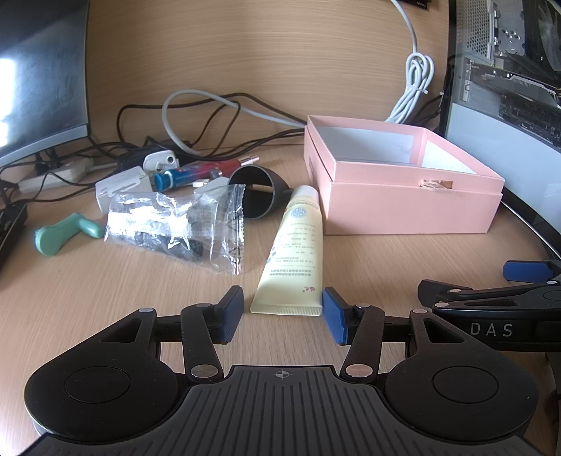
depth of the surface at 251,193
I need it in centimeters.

about 23.8 centimeters

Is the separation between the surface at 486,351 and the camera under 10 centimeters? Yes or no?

yes

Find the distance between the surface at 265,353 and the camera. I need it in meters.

about 0.140 meters

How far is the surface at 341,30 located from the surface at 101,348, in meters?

about 0.477 meters

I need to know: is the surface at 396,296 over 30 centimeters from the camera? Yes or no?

no

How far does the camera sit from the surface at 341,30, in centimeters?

about 32.6 centimeters

